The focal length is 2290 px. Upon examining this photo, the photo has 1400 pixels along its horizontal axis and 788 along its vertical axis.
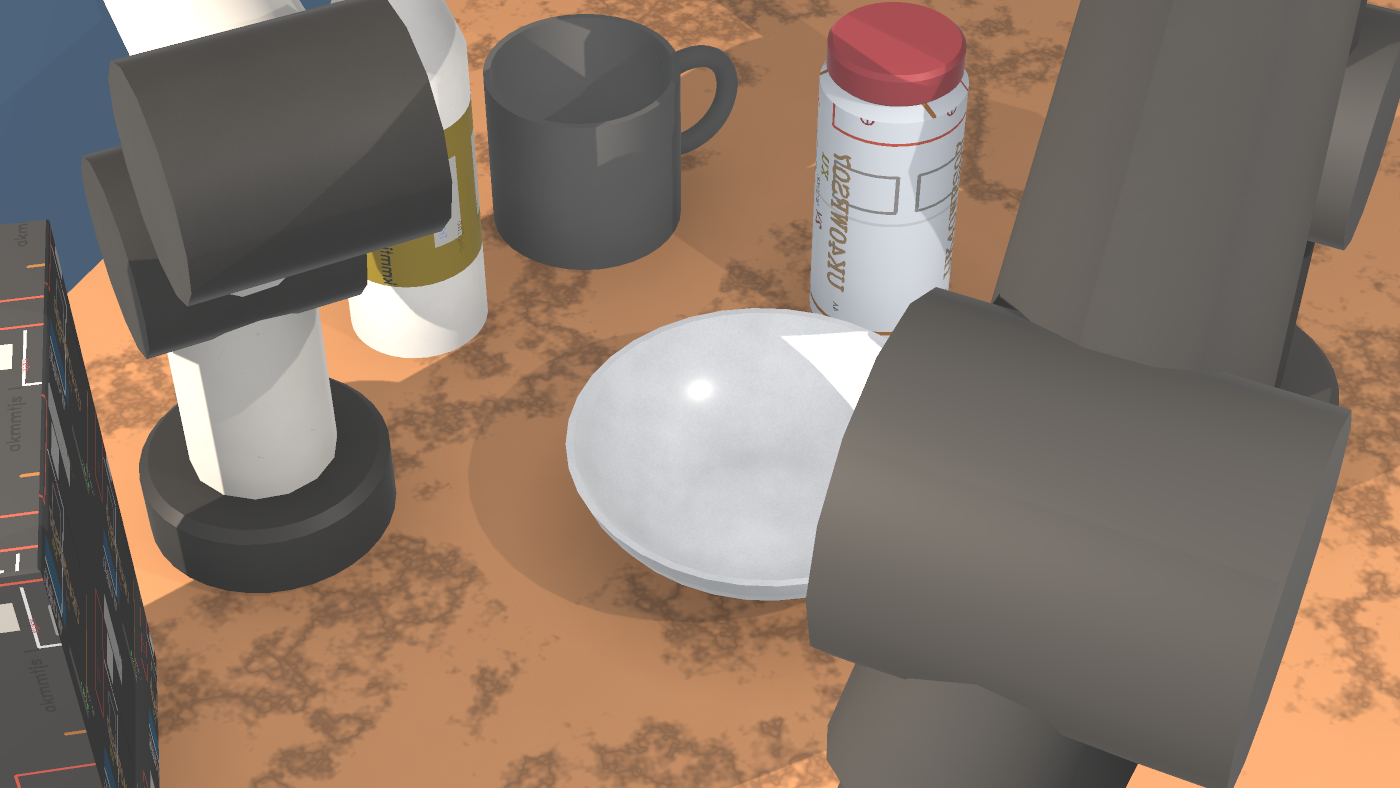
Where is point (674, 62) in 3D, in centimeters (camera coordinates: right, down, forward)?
(-1.1, -14.6, 101.3)

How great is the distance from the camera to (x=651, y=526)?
2.965 feet

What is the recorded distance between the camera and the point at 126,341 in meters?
0.995

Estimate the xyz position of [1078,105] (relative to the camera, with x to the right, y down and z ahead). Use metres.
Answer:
(0.089, -0.068, 0.537)

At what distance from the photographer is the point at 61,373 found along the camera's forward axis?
0.701 meters

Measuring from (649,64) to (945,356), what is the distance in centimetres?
57.8

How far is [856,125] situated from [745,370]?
4.47 inches

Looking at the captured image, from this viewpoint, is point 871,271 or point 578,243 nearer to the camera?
point 871,271

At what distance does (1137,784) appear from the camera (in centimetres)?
82.2

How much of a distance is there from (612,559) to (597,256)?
178 millimetres

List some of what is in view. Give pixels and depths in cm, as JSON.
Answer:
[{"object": "mug", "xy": [592, 167], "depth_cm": 99.2}, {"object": "jar", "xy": [887, 162], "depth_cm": 91.7}]

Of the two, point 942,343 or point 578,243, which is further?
point 578,243

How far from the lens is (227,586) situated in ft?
2.894

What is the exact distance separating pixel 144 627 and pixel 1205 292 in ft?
1.548

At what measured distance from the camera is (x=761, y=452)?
940mm

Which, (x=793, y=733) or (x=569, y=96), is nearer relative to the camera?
(x=793, y=733)

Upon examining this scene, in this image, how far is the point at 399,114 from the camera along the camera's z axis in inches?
26.03

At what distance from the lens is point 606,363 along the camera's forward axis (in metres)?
0.923
